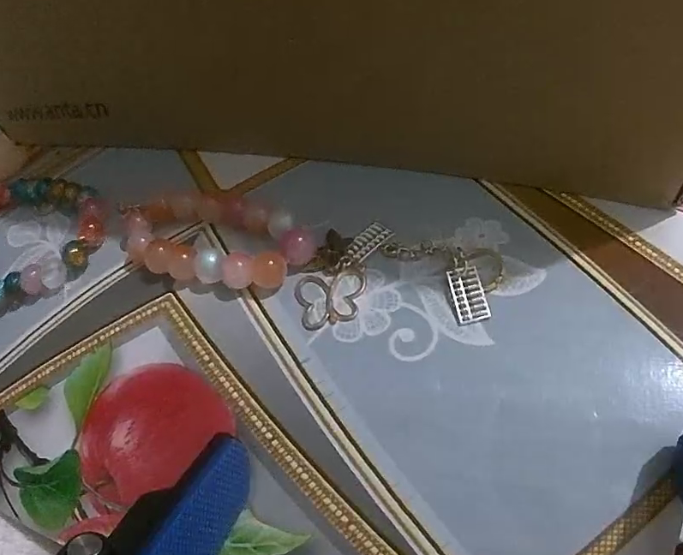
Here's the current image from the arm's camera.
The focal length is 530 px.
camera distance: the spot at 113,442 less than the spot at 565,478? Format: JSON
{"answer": false}
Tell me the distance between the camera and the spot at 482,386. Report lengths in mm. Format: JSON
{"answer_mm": 116}
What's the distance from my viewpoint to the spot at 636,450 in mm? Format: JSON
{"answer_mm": 99}
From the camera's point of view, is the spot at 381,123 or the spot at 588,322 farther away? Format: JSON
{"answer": "spot at 381,123"}
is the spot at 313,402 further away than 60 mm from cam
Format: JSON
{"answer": true}
